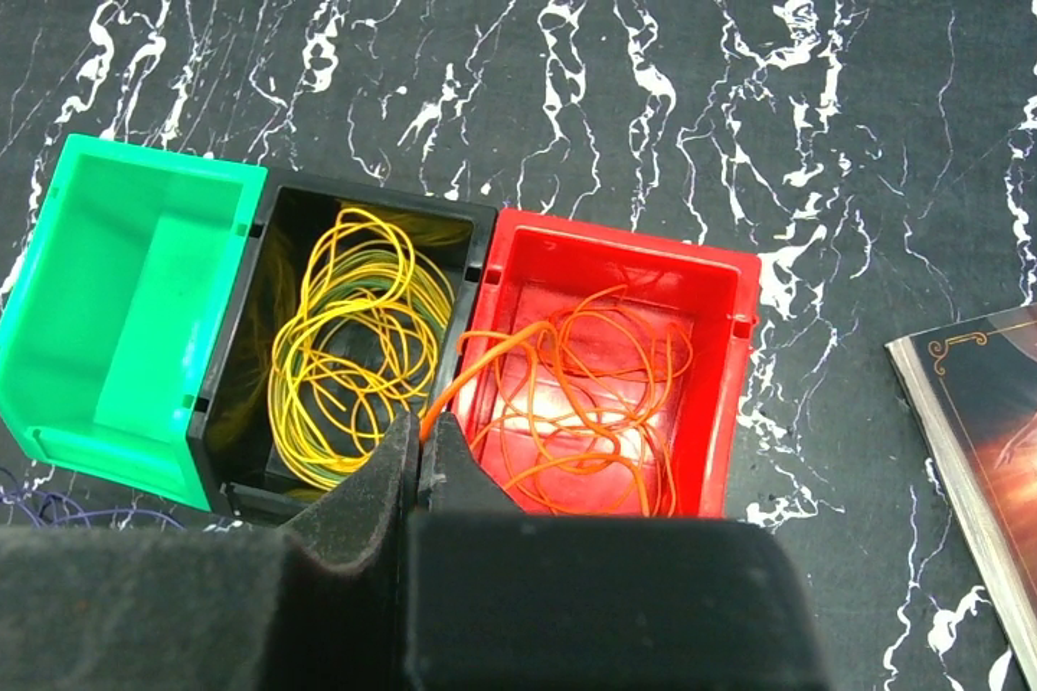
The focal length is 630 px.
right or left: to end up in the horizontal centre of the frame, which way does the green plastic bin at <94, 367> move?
Right
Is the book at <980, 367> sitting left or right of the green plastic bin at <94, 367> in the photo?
Right
